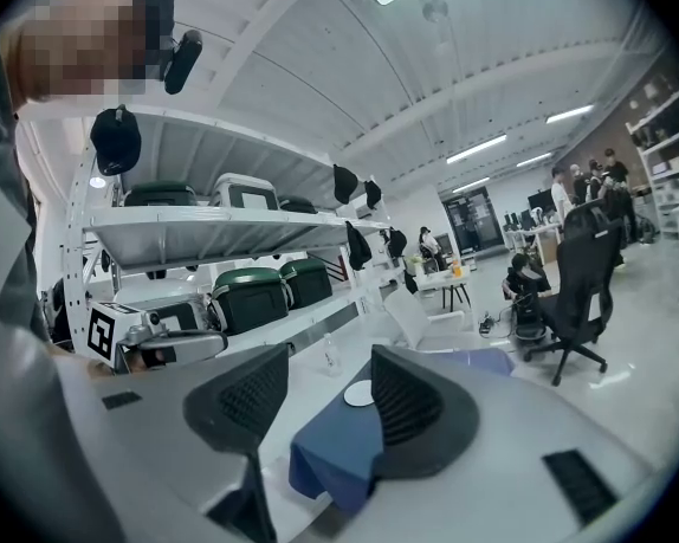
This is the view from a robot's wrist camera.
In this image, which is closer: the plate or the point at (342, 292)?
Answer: plate
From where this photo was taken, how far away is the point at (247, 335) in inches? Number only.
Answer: 21.2
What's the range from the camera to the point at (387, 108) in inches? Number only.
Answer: 67.5
